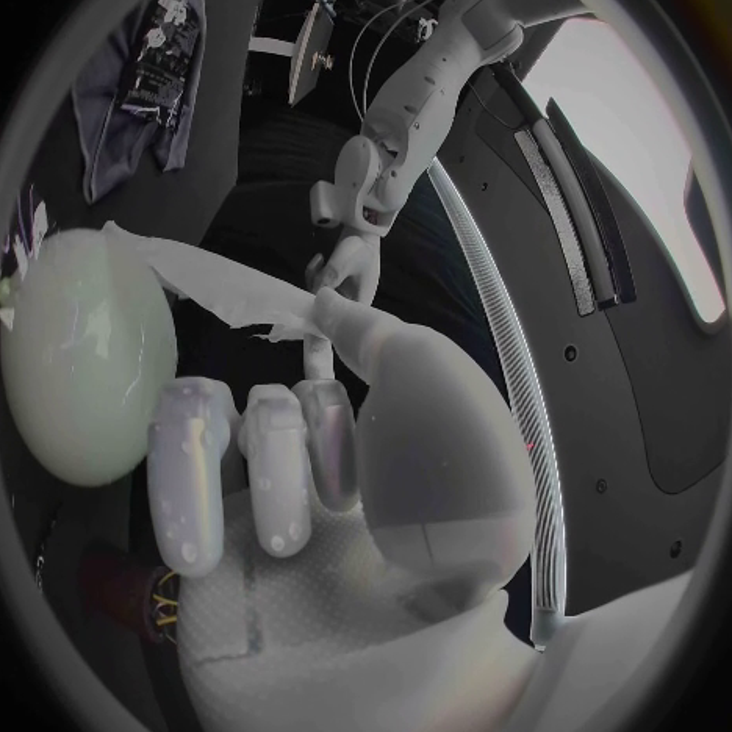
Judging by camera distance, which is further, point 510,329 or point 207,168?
point 510,329

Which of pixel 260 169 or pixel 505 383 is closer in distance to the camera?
pixel 260 169

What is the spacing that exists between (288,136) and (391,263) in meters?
1.25

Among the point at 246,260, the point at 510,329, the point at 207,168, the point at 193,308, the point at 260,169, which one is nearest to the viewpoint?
the point at 207,168

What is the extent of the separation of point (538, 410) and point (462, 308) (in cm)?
77.3

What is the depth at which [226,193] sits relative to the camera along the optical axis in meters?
0.43

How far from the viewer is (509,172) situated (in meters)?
1.27

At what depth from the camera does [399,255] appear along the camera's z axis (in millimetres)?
1217

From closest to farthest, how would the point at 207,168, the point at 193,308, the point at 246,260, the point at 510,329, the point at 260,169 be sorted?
the point at 207,168 < the point at 193,308 < the point at 246,260 < the point at 260,169 < the point at 510,329

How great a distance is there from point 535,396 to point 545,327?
1.233ft

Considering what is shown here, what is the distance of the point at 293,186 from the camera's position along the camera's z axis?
3.319ft

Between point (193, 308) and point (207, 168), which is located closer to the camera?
point (207, 168)

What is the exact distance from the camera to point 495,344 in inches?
57.58

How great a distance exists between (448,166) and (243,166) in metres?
2.21

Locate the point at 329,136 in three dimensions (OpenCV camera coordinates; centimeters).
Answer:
(-32.5, -170.1, 148.5)

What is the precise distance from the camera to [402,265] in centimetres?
119.5

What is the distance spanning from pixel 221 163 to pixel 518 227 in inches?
73.05

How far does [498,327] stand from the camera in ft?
4.71

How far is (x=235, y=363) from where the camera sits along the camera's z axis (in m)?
0.59

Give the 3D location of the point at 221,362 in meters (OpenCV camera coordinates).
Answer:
(-0.456, -0.010, 0.569)

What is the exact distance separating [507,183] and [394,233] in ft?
3.78

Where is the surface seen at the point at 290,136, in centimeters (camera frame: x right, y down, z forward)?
(-59.3, -147.3, 123.0)

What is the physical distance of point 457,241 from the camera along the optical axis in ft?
5.85
